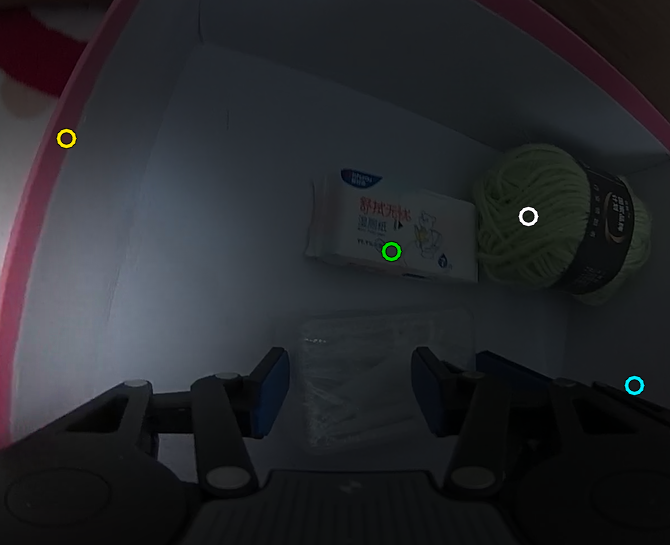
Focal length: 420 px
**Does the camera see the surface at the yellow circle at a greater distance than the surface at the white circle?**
Nope.

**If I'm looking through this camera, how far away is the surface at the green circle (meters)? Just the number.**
0.186

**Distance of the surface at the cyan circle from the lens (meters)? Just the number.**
0.195

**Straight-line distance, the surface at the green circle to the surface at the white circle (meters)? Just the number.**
0.067

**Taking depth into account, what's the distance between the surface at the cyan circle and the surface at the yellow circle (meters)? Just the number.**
0.282

